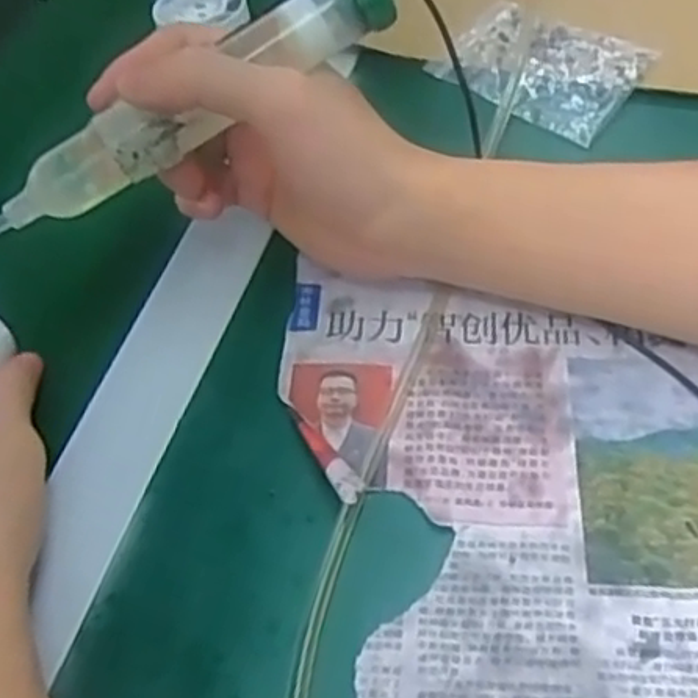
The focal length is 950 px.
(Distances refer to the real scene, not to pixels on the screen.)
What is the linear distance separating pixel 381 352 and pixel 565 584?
4.56 inches

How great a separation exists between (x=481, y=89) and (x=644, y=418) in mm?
196

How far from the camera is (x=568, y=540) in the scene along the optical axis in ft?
1.07

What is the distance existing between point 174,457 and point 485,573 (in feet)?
0.40

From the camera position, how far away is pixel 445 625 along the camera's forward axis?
313 millimetres

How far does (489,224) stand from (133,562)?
0.18 metres

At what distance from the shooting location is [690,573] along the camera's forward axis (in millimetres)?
318

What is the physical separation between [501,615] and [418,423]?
3.10 inches

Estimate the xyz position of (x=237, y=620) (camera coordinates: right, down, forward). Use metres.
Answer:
(-0.037, 0.091, 0.321)

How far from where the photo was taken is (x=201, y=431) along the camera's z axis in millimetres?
365

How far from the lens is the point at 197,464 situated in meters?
0.36

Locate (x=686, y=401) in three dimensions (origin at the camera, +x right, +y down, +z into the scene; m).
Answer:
(0.127, 0.020, 0.357)

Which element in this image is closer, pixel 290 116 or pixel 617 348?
pixel 290 116

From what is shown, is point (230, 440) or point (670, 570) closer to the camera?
point (670, 570)

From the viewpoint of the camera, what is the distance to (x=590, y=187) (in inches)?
13.95

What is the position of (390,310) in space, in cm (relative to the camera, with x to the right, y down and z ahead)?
(1.7, -1.6, 39.4)

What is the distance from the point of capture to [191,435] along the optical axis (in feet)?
1.19

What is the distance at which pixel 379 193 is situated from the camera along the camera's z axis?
0.35m

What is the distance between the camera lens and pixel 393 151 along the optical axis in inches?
14.05

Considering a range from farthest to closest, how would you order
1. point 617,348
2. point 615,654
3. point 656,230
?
point 617,348 → point 656,230 → point 615,654

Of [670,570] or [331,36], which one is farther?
[331,36]

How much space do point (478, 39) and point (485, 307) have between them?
177 mm

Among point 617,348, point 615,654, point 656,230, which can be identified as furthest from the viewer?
point 617,348
